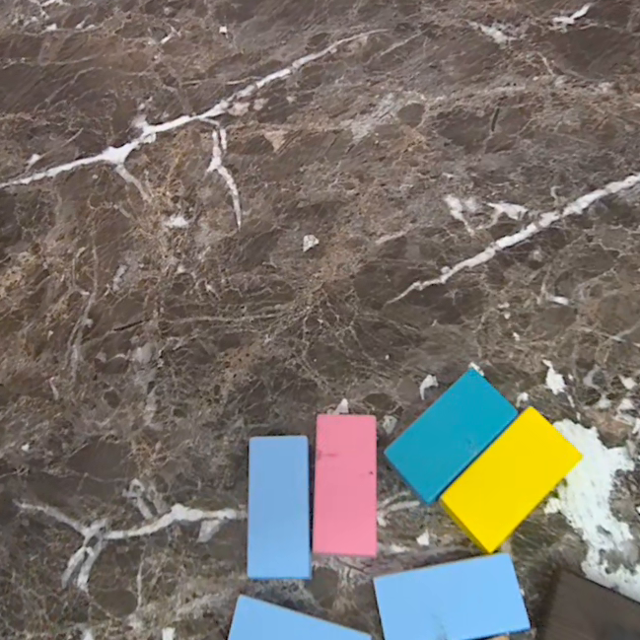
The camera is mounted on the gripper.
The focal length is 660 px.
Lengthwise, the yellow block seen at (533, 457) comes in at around 6.0 centimeters.
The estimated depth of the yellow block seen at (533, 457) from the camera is 30.1 centimeters.
